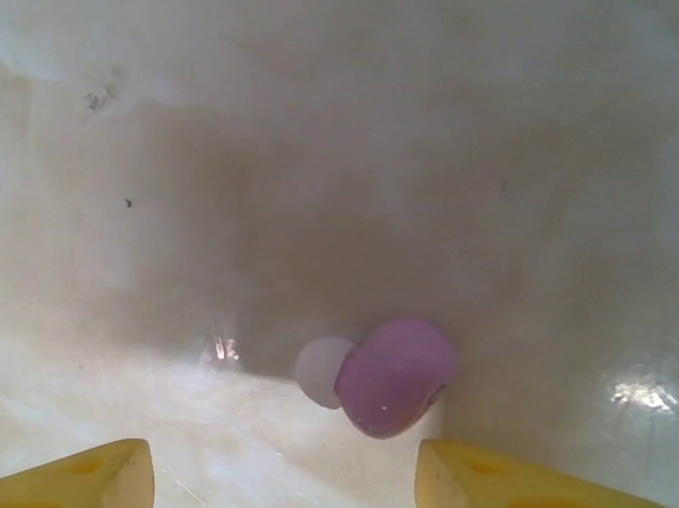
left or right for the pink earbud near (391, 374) Right
